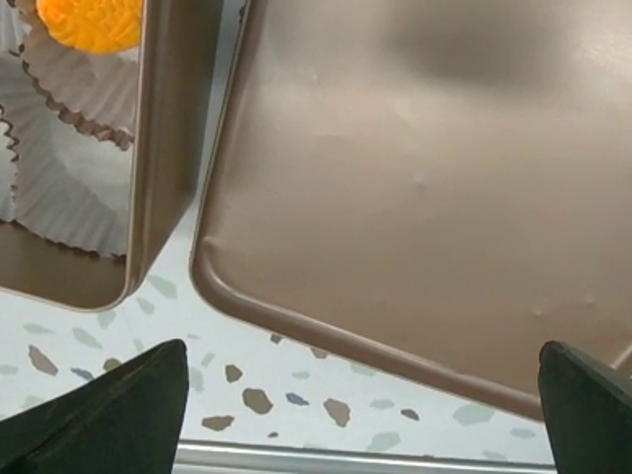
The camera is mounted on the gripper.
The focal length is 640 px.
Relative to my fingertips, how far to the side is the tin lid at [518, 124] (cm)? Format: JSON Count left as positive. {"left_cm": -5.2}
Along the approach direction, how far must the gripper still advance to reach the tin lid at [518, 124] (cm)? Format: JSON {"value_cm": 9.8}
